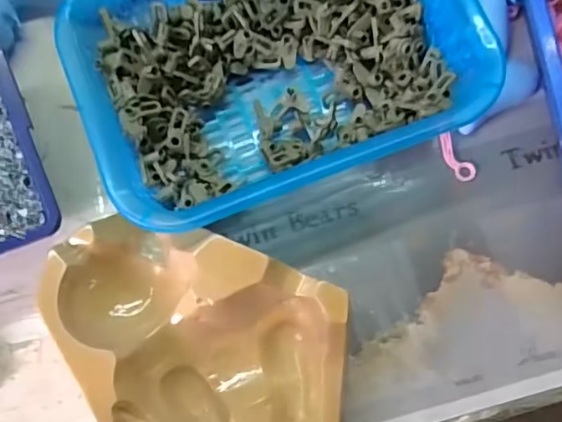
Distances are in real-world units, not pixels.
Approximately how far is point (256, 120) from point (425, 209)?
13.5 centimetres

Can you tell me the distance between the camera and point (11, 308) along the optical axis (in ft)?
1.24

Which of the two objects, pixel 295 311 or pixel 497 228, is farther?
pixel 497 228

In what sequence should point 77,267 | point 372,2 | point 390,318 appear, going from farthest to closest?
point 372,2 → point 390,318 → point 77,267

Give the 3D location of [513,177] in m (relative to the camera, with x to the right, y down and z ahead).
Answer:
(0.161, -0.021, 0.406)

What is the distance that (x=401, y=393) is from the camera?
35.8 centimetres

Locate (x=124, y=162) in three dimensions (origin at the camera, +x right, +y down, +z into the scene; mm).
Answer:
(-101, -28, 363)

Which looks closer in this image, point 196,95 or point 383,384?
point 383,384

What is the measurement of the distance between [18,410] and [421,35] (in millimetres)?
375

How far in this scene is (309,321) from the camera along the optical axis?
1.117 feet

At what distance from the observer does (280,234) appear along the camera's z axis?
39.4cm

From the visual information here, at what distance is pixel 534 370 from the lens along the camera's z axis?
14.19 inches

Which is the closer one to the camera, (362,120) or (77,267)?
(77,267)

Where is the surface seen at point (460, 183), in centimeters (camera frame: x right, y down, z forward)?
(12.4, -1.6, 40.3)

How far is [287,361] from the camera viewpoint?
34.3 centimetres

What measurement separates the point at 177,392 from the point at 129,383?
31 millimetres

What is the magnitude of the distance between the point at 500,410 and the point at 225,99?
11.28 inches

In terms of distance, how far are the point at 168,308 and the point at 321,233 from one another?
119 millimetres

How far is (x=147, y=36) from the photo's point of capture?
1.314 feet

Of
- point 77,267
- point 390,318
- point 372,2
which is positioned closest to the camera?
point 77,267

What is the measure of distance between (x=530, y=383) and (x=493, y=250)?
0.09 metres

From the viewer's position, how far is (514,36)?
0.43 m

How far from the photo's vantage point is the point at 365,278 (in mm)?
379
